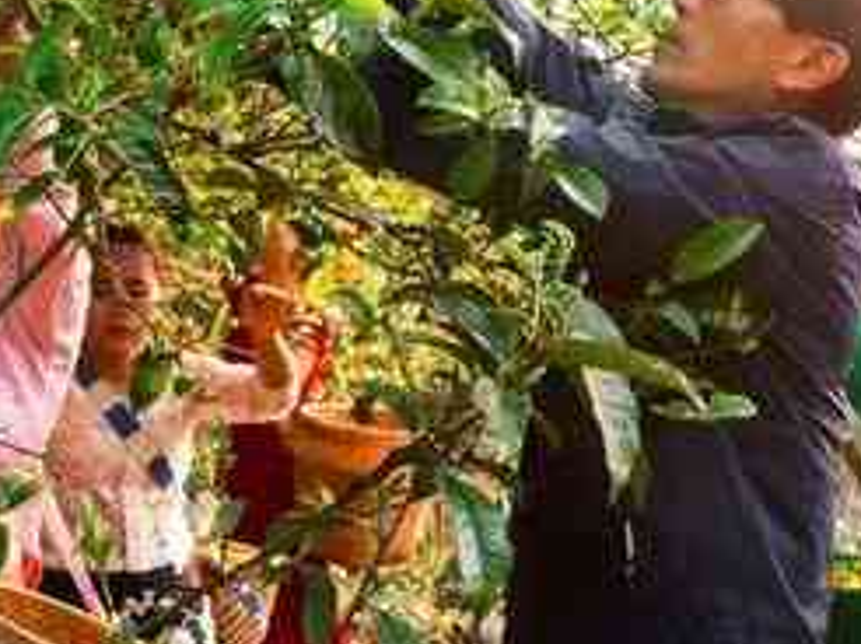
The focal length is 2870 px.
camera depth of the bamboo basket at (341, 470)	3.6 m
